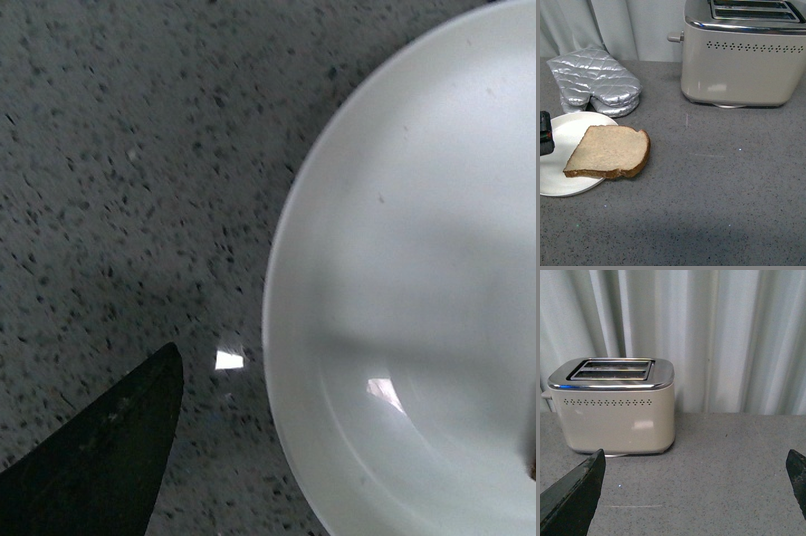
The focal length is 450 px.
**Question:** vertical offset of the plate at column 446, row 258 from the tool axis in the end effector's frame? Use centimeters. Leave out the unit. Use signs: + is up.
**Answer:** 0.3

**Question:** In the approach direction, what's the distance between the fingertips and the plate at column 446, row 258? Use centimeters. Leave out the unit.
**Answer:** 4.2

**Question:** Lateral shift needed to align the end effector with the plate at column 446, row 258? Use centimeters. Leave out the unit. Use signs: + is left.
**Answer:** -2.8

